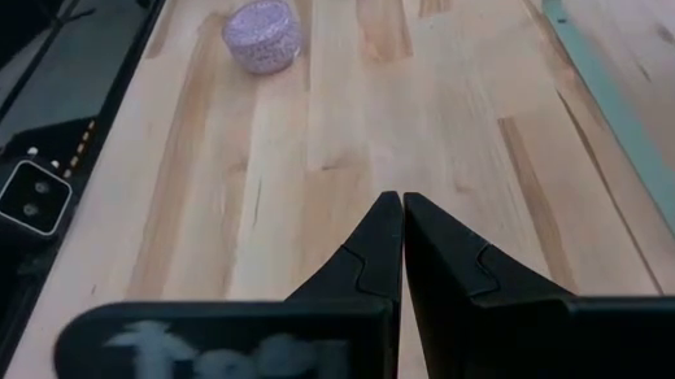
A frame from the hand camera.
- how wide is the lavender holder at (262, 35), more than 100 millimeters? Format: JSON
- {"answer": false}
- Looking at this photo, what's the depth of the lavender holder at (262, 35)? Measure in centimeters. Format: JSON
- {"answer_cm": 33.7}
